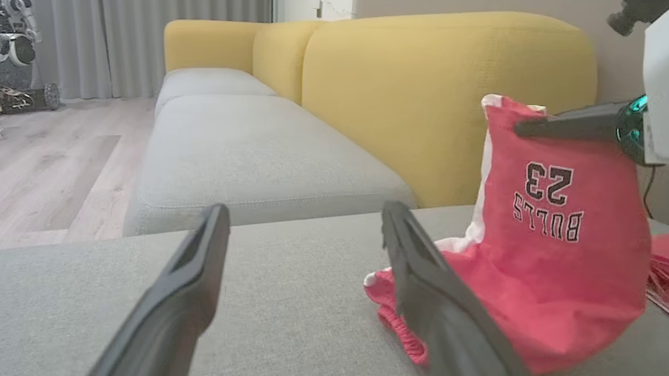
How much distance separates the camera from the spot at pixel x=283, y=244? 47.9 cm
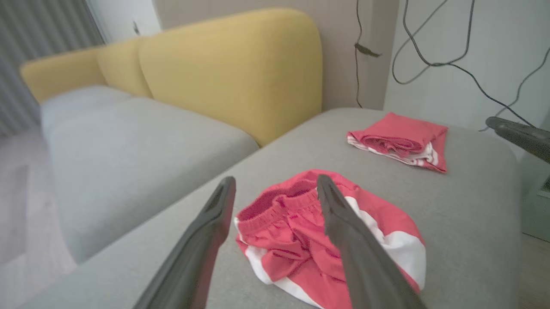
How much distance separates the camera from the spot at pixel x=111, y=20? 207.4 cm
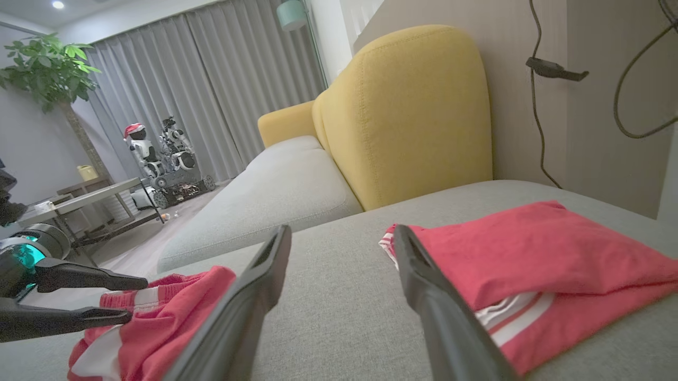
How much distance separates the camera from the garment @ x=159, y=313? 20.8 cm
